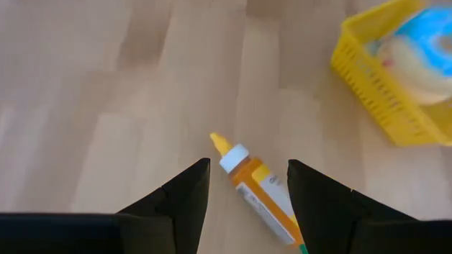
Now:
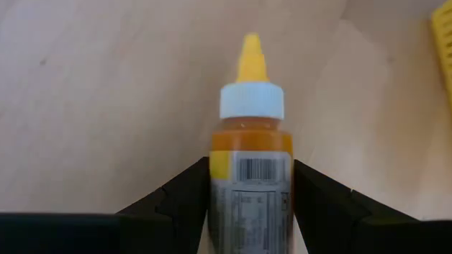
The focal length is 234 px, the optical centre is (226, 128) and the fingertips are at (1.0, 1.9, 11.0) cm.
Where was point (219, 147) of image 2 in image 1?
[238, 182]
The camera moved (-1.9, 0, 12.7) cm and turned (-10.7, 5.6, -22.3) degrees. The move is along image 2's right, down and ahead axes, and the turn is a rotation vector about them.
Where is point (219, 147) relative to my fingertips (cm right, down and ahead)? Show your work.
Same point in image 1: (238, 182)
Lens distortion: small
Corrected for the turn = (238, 182) rotated by (10.7, -5.6, 22.3) degrees = (203, 135)
Shift in x = 203 - 219 = -16 px
Pixels from centre = 203 - 226 = -23 px
Depth = (focal length * move right - pixels from centre * move ahead) / shift = (234 * (-1.9) - (-23) * 12.7) / (-16) = (-444.6 - (-292.1)) / (-16) = -152.5 / (-16) = 9.5 cm
Right of the camera = (x - centre x) * depth / focal length = (219 - 226) * 9.5 / 234 = -0.3 cm
Down from the camera = (y - centre y) * depth / focal length = (147 - 128) * 9.5 / 234 = 0.8 cm
Offset = (right, down, depth) - fingertips = (-0.3, 0.8, 9.5) - (1.0, 1.9, 11.0) = (-1.3, -1.1, -1.5) cm
Is that point where the fingertips would close? maybe
